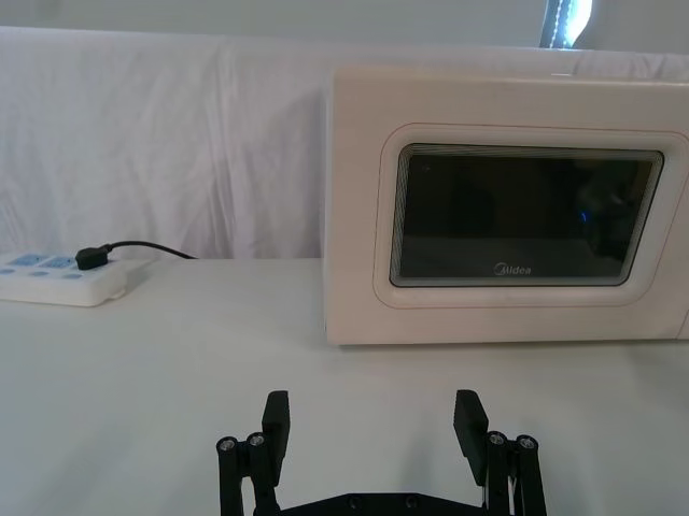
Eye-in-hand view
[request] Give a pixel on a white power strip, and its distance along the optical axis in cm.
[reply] (59, 277), 47.3 cm
